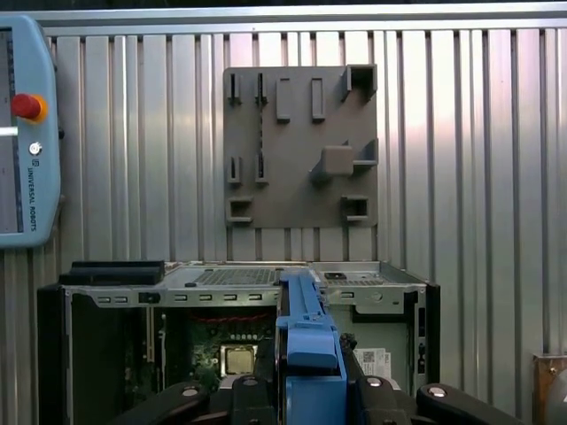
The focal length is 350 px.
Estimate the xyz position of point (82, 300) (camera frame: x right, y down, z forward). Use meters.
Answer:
(-0.195, 0.082, 0.338)

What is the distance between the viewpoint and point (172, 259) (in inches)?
18.82

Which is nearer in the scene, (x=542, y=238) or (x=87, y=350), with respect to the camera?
(x=87, y=350)

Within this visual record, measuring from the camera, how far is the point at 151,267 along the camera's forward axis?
343 mm

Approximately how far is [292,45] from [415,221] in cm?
29.5

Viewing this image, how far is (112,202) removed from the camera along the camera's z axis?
0.48 m

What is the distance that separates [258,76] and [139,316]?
34.9 cm

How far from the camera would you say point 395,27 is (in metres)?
0.48

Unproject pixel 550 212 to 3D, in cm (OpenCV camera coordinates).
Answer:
(36.9, -0.6, 47.9)

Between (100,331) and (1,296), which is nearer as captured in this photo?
(100,331)

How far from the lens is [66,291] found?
0.31 metres

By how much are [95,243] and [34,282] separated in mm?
101

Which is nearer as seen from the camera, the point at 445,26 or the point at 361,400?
the point at 361,400

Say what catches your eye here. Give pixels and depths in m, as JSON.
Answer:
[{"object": "teach pendant", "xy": [26, 132], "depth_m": 0.436}, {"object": "case", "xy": [115, 274], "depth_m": 0.332}]

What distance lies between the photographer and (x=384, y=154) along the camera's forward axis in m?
0.48

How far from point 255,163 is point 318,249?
144 millimetres

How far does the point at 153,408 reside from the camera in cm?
9.6

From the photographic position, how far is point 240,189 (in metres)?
0.47
